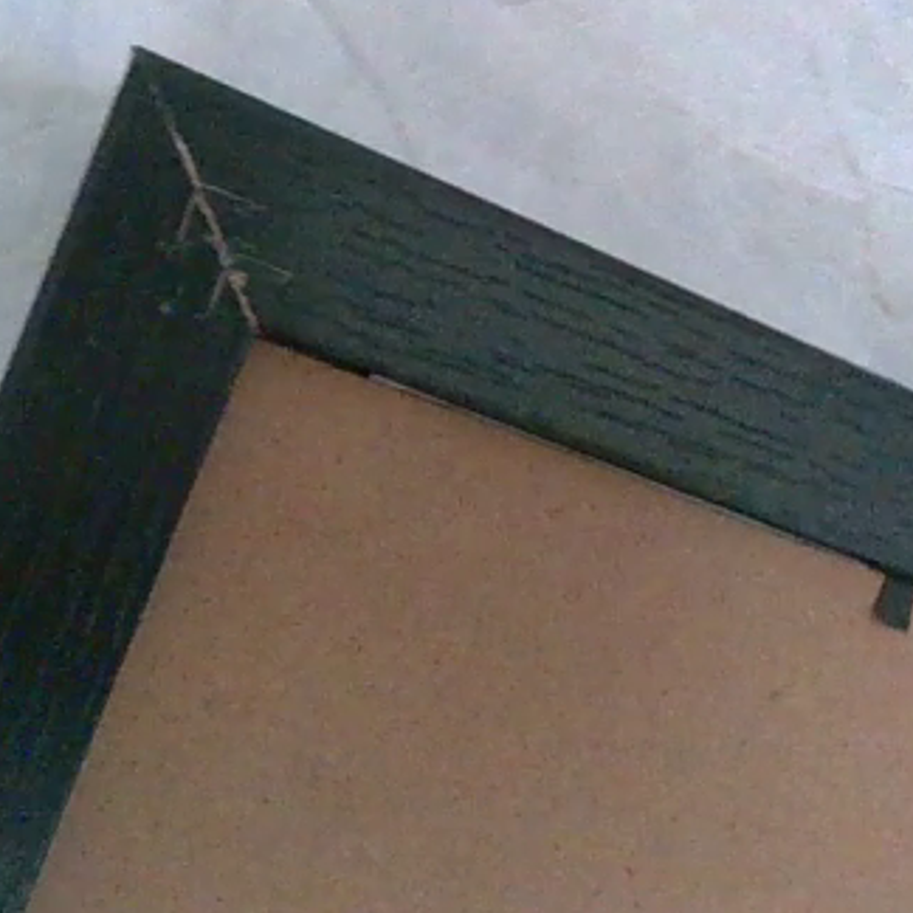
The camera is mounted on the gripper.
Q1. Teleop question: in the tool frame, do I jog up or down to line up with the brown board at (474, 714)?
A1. Down.

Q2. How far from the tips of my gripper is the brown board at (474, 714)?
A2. 3.7 centimeters.

